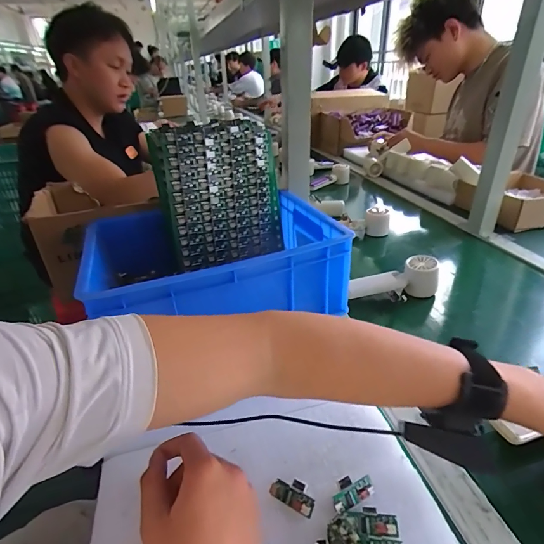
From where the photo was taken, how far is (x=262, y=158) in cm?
56.0

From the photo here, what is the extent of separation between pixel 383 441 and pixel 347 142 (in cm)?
153.9

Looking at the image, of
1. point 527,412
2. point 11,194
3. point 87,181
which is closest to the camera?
point 527,412

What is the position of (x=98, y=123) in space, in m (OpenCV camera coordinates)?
(-0.572, -0.490, 1.183)

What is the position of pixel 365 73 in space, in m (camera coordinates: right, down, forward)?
(0.568, -1.203, 2.177)

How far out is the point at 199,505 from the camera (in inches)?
9.25

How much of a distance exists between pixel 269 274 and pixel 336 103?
61.31 inches

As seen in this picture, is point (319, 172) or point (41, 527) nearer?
point (41, 527)

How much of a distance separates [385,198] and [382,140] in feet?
1.048

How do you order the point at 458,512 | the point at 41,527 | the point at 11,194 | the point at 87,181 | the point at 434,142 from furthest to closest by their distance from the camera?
the point at 11,194 → the point at 434,142 → the point at 87,181 → the point at 41,527 → the point at 458,512

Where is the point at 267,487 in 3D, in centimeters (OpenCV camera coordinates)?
(-0.4, 18.6, 30.9)

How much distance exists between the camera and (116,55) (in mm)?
1073

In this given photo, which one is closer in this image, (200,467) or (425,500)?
(200,467)

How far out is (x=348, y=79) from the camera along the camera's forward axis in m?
2.248

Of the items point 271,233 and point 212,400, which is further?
point 271,233

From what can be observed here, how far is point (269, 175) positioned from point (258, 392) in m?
0.405

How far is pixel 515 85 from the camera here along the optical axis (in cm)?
68.6

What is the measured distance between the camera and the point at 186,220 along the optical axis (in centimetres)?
53.3

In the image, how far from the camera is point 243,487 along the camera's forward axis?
25.7cm

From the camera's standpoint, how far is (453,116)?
1.344 m

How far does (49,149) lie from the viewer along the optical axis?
0.965 m

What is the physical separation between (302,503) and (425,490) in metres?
0.110

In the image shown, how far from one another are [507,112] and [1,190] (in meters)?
1.946
